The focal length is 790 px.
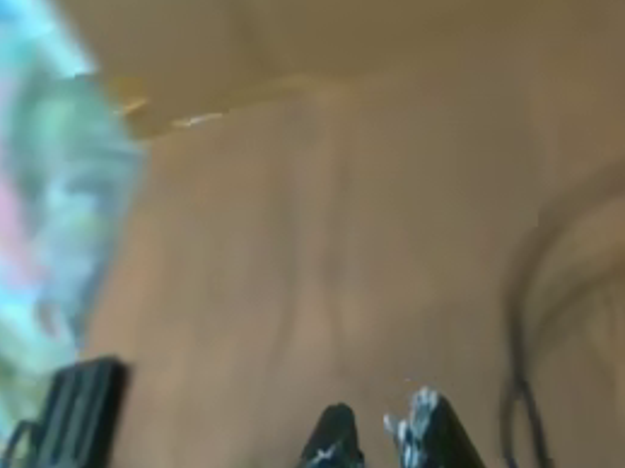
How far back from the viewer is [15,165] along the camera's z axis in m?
1.035

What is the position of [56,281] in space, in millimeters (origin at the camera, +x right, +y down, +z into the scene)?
(-370, 67, 1183)

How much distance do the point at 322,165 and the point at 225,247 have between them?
0.126 metres

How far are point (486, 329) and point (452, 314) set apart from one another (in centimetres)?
3.2

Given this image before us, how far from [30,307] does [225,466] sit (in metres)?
0.736

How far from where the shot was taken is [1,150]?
1.020m

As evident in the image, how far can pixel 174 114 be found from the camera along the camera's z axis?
963 mm

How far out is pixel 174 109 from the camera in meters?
0.957

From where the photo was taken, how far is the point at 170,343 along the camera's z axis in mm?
701

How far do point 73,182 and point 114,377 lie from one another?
43.6cm

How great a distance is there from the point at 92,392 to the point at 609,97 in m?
0.510

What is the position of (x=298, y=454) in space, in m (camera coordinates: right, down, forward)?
(-0.009, 0.155, 0.562)

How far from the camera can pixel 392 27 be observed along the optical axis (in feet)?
2.824

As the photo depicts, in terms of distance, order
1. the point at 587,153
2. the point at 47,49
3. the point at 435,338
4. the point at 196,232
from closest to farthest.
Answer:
the point at 435,338 → the point at 587,153 → the point at 196,232 → the point at 47,49

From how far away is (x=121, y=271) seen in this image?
807mm

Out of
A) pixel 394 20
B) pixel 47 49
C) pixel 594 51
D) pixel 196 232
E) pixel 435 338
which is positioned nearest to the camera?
pixel 435 338

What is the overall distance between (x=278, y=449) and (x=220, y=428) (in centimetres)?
6.0

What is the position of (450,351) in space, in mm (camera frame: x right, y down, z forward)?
(100, 84, 566)

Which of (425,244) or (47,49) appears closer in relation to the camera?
(425,244)

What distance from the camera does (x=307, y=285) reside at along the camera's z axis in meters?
0.676

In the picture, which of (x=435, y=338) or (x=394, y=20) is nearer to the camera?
(x=435, y=338)

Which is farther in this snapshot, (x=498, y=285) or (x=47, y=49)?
(x=47, y=49)

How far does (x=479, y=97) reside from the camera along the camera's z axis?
75.4 centimetres
